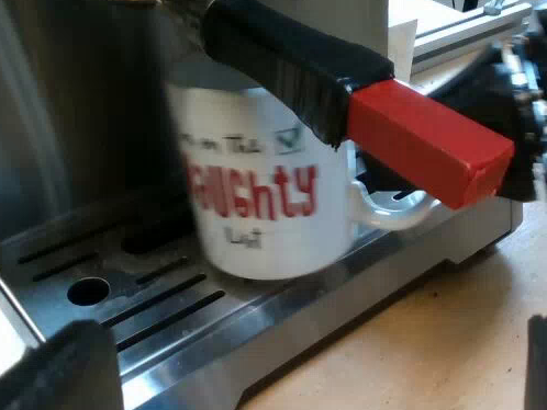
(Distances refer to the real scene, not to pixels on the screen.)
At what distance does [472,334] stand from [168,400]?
0.598 ft

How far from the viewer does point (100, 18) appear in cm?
31.7

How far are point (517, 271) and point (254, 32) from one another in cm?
27.3

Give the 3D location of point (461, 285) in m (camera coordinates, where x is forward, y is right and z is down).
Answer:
(0.405, 0.116, 0.050)

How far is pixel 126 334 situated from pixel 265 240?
0.073 metres

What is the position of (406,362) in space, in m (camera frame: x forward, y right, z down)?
(0.356, 0.072, 0.085)

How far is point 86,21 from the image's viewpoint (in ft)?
1.029

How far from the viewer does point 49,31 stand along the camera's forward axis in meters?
0.306

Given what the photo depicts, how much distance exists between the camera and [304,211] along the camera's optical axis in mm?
292

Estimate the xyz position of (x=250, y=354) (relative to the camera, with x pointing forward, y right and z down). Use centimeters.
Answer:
(30.5, -1.0, 6.9)

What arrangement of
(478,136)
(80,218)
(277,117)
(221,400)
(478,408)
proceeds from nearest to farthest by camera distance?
(478,136) → (277,117) → (221,400) → (478,408) → (80,218)

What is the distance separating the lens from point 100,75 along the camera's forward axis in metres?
0.332

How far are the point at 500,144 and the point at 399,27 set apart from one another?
1.262 feet

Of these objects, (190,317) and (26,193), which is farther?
(26,193)

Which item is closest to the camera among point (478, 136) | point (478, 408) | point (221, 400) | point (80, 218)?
point (478, 136)

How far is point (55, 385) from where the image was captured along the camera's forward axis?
3.77 inches

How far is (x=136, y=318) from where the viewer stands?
30.3cm

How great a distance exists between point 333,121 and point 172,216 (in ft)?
0.602

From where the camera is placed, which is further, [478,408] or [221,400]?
[478,408]

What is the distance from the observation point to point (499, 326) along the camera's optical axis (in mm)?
379

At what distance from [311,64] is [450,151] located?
5.5cm

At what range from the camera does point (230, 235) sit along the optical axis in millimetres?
303

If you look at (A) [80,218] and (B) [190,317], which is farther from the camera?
(A) [80,218]
